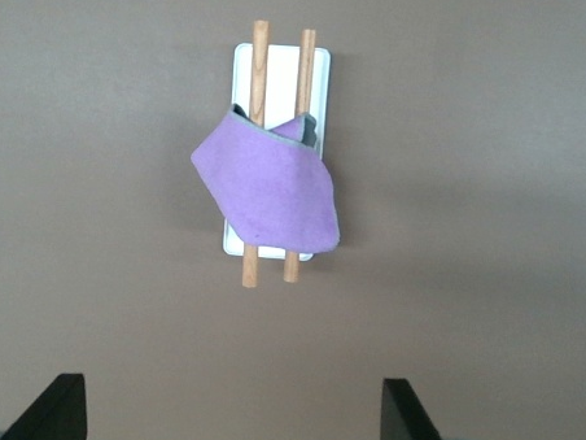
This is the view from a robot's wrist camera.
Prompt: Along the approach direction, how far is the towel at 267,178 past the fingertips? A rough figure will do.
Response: About 0.29 m.

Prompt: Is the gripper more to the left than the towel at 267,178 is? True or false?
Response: true

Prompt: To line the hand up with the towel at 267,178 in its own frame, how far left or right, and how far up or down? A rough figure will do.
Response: Right 0.01 m, then up 0.07 m.

